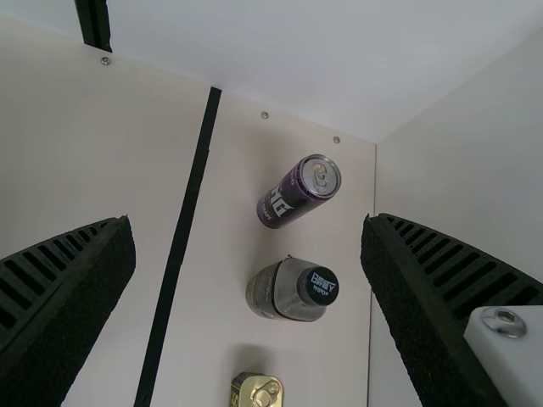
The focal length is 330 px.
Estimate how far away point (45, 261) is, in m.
0.076
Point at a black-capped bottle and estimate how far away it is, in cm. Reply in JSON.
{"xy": [294, 288], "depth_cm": 34.1}
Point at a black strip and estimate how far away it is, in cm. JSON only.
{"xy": [93, 14], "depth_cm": 44.5}
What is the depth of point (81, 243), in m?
0.086
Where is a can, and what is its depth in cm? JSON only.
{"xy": [311, 182], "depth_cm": 38.0}
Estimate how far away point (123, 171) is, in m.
0.456
